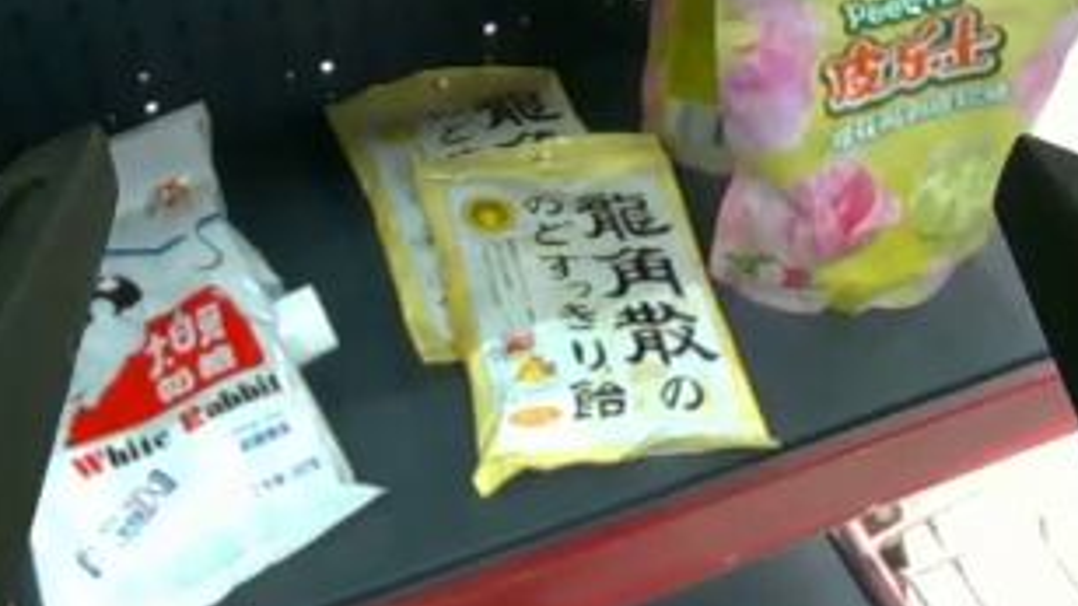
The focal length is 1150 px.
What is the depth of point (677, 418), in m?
0.501
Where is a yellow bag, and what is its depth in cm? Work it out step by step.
Location: (593, 327)
Edges: (456, 330), (708, 283)
Span in pixels = sqrt((708 - 456)^2 + (330 - 283)^2) = 256 px
Real span ≈ 12.2 cm
Depth = focal length * real span / span in pixels = 1150 * 12.2 / 256 = 54.8 cm
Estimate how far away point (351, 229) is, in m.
0.589
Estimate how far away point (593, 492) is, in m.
0.487
